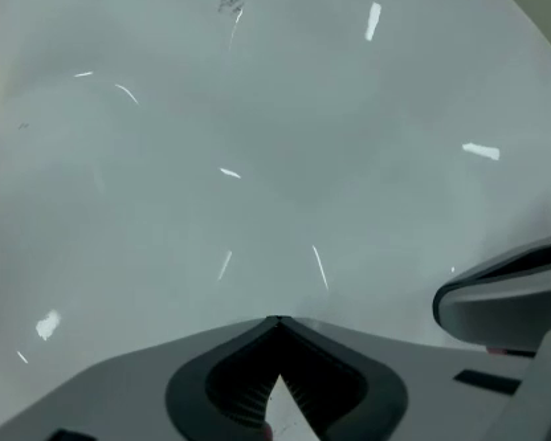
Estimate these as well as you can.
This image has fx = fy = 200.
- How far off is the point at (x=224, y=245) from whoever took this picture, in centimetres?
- around 23.9cm
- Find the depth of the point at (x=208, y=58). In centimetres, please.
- around 23.9cm
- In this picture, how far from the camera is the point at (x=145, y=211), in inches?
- around 8.6in
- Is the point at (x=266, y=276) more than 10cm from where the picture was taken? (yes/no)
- yes
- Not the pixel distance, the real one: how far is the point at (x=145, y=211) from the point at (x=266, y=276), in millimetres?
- around 170mm
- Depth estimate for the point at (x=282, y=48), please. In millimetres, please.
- around 201mm
